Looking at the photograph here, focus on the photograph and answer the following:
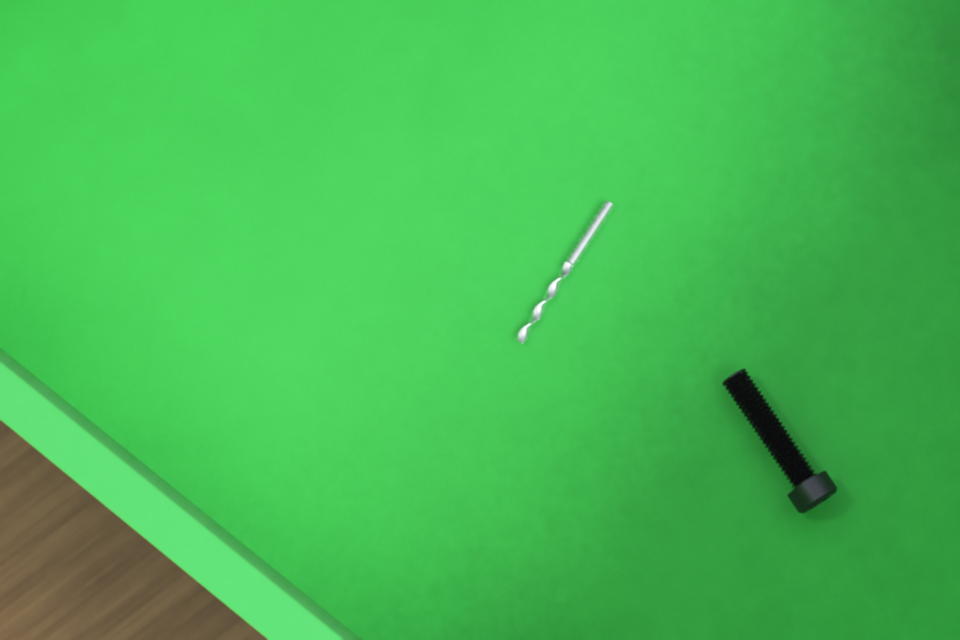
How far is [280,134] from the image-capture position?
1.515ft

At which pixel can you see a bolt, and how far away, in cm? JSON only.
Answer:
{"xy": [780, 444], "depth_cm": 41.8}

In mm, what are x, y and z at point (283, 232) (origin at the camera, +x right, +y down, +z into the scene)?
(-58, -26, 453)

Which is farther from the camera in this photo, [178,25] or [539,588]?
[178,25]

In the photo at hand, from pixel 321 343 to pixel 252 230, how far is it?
1.61 inches

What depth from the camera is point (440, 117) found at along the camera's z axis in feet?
1.512

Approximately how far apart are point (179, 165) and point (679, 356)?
0.519 ft

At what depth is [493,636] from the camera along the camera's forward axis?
41.6 cm

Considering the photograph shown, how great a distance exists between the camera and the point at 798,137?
45.3 centimetres

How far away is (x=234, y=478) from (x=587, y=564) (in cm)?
10.1

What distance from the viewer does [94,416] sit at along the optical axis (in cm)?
44.0

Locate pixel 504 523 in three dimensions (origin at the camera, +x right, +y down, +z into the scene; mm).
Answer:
(7, 56, 425)

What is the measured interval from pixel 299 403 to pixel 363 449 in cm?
2.3

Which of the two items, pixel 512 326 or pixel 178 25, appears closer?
pixel 512 326

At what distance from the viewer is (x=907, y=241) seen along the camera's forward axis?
442 mm

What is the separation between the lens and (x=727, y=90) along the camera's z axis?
459 mm

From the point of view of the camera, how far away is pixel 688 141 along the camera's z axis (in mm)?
455
